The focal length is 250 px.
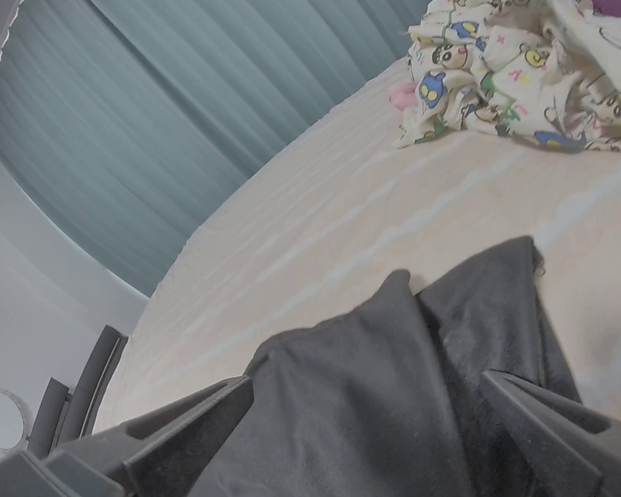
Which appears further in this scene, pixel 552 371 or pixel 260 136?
pixel 260 136

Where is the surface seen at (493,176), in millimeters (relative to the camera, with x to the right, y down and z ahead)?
(134, -56, 151)

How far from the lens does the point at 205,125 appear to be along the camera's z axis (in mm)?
1393

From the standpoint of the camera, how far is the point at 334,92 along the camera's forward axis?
1.262 m

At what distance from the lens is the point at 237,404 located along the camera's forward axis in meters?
0.082

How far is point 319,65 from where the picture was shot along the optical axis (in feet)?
3.867

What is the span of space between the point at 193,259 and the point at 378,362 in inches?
33.73

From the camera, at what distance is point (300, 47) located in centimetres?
112.5

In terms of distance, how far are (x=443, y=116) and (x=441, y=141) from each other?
2.8 centimetres

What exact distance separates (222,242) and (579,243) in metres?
0.686

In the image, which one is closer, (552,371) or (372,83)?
(552,371)

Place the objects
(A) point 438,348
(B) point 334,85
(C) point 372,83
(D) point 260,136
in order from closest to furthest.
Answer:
1. (A) point 438,348
2. (C) point 372,83
3. (B) point 334,85
4. (D) point 260,136

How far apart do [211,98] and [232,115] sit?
156 mm

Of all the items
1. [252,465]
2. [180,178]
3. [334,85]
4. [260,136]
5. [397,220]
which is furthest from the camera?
[180,178]

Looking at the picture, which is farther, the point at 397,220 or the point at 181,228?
the point at 181,228

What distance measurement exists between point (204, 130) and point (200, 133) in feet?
0.118

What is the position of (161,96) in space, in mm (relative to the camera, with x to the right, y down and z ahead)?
(-916, -886, 1275)

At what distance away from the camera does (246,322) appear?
27.5cm

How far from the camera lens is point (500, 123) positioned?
0.163 metres

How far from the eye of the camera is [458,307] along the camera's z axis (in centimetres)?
10.6

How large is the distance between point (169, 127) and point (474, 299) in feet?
5.852

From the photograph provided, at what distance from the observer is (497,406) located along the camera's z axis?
0.206 feet

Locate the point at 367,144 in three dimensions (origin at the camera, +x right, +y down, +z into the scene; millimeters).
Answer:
(87, -169, 378)
